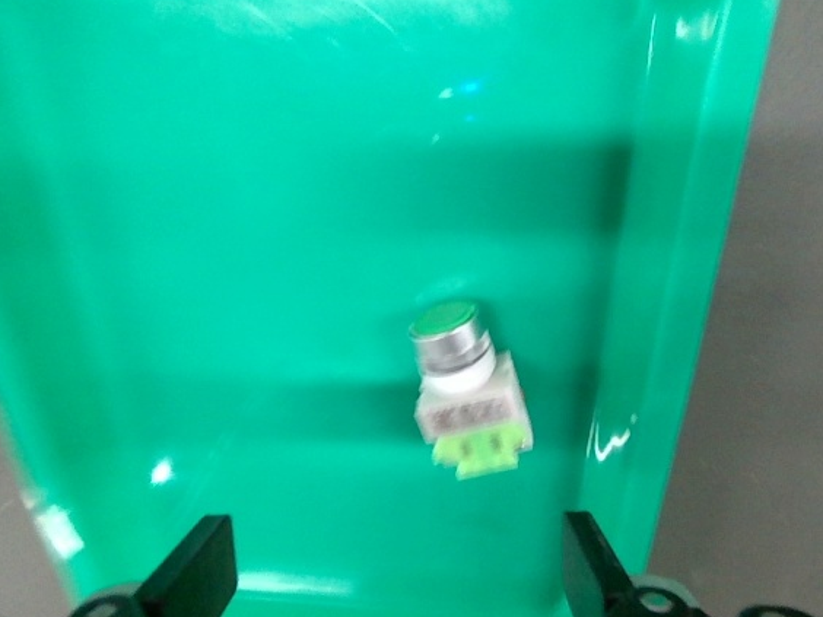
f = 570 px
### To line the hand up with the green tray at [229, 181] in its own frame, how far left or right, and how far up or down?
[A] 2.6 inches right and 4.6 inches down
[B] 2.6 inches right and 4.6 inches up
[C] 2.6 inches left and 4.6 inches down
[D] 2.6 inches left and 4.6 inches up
[D]

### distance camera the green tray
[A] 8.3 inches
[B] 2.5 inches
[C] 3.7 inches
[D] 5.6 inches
[A]

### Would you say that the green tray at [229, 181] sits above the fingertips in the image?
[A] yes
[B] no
[A]

